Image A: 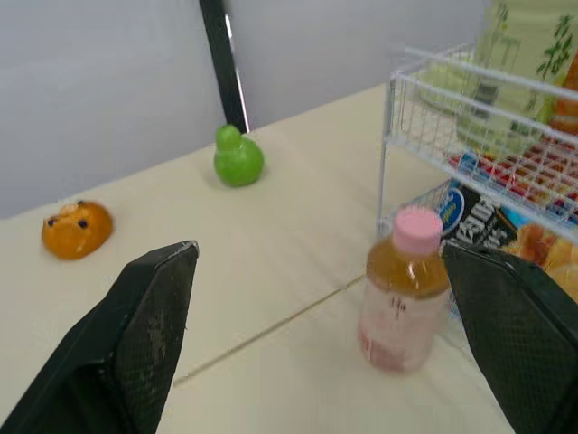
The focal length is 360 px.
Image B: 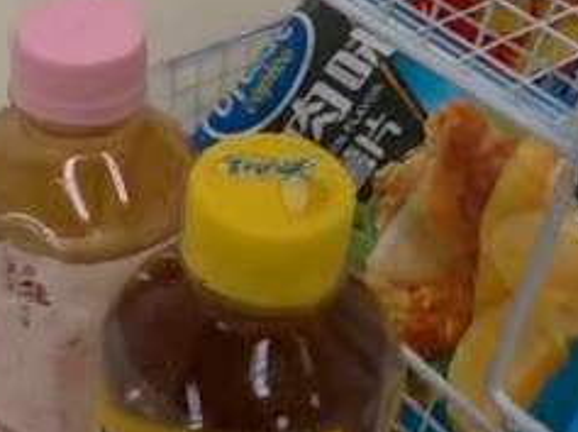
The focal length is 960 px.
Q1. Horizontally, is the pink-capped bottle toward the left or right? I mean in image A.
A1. Right.

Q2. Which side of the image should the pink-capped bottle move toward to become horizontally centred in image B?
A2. Right.

